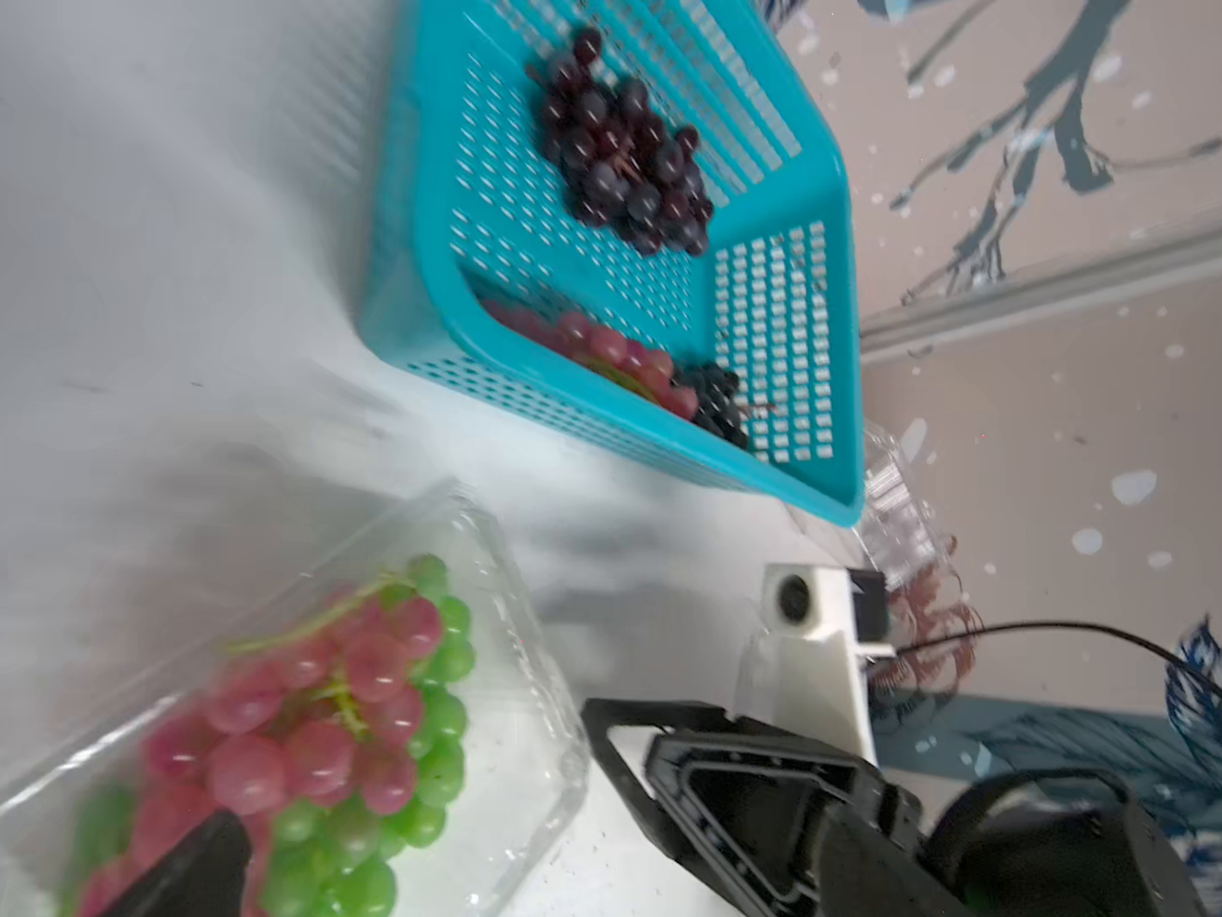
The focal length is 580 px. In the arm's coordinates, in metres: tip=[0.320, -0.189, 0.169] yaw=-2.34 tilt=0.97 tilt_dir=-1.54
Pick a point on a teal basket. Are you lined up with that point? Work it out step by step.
Teal basket: pixel (476, 231)
Spot straight below the gripper: (289, 745)
Offset right in the image ≈ 0.107 m
Offset up in the image ≈ 0.218 m
Image right, in the arm's axes = (cos(yaw), sin(yaw)) = (cos(-2.34), sin(-2.34)) = (-0.696, -0.718)
Image up, in the arm's axes = (-sin(yaw), cos(yaw)) = (0.718, -0.696)
Move = offset right · image right + offset up · image up = 0.107 · (-0.696, -0.718) + 0.218 · (0.718, -0.696) = (0.082, -0.229) m
New position = tip + move = (0.320, -0.189) + (0.082, -0.229) = (0.402, -0.418) m
Length of the move = √(0.082² + (-0.229)²) = 0.243 m
Lined up (within 0.02 m)? 0.243 ≥ 0.02, so no
